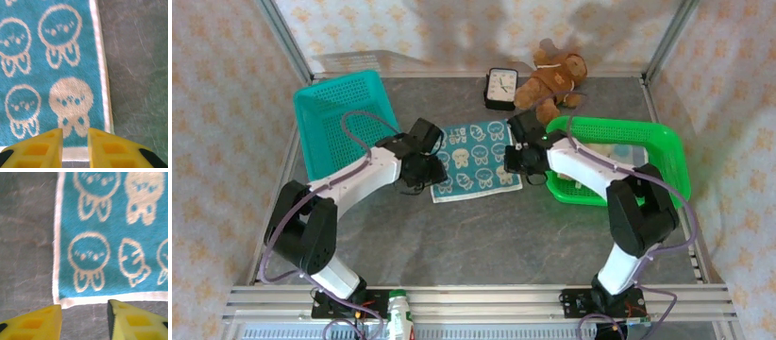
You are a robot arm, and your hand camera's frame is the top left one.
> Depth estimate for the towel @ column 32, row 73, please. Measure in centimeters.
roughly 15.9 centimeters
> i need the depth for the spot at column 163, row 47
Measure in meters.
roughly 0.138 meters
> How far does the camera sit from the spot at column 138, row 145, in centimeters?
roughly 6.9 centimeters
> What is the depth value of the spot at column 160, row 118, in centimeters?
roughly 14.4 centimeters
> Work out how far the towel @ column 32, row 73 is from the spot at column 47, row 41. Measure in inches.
roughly 1.7 inches
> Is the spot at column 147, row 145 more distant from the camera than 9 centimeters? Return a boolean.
true
